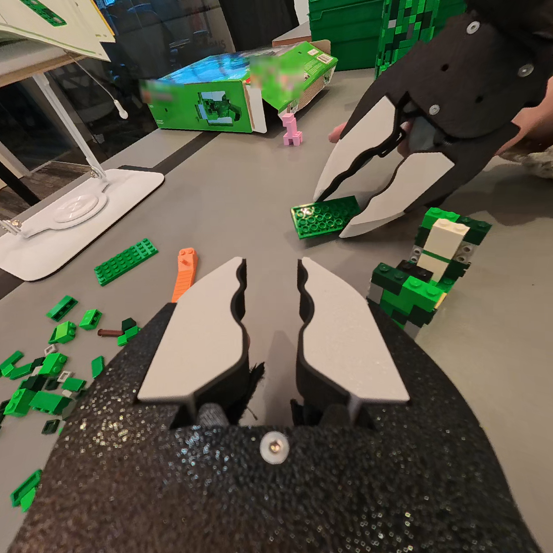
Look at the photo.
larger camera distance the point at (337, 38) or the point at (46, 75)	the point at (46, 75)
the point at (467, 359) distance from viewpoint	0.149 meters
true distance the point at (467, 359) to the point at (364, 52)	0.652 meters
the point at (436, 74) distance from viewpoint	0.161 meters
